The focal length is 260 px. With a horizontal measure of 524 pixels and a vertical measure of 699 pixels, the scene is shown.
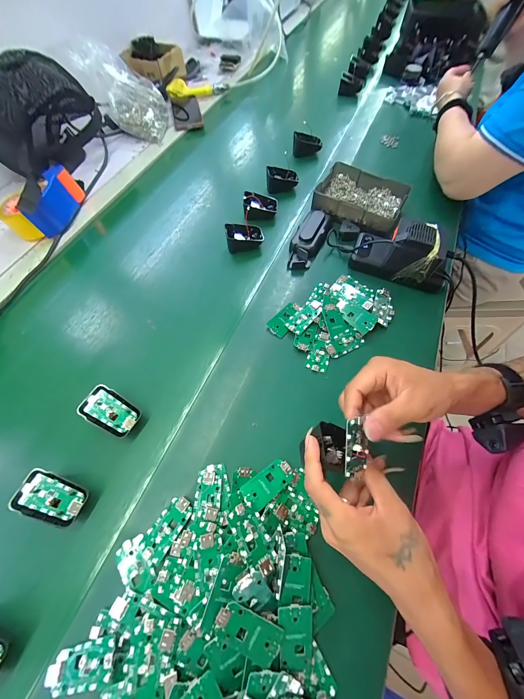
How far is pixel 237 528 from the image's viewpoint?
10.55 inches

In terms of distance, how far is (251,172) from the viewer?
0.784m

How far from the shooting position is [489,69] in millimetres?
1018

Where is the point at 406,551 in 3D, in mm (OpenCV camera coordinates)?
(115, 161, 210)

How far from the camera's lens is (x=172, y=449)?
339 mm

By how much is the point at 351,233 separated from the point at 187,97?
2.389ft

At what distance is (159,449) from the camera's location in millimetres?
345

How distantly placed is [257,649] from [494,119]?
2.570 ft

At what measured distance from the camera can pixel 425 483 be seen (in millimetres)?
399

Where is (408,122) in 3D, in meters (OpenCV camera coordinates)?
(0.402, -0.620, 0.721)

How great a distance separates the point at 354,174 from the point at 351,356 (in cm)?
40.6

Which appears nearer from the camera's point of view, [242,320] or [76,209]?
[242,320]

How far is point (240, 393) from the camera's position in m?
0.364

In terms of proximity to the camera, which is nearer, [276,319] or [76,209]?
[276,319]

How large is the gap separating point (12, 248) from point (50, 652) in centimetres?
62.5

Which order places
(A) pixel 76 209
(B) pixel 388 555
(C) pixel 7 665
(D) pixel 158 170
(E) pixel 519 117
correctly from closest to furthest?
(B) pixel 388 555
(C) pixel 7 665
(E) pixel 519 117
(A) pixel 76 209
(D) pixel 158 170

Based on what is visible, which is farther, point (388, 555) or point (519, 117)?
point (519, 117)

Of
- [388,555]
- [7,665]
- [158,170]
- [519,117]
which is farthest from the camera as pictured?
[158,170]

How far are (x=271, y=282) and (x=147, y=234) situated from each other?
0.957 ft

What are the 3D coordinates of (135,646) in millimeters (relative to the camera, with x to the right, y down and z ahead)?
(-116, 272, 242)

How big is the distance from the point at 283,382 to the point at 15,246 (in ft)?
1.938

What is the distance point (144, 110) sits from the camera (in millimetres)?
658

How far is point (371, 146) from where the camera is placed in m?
0.656
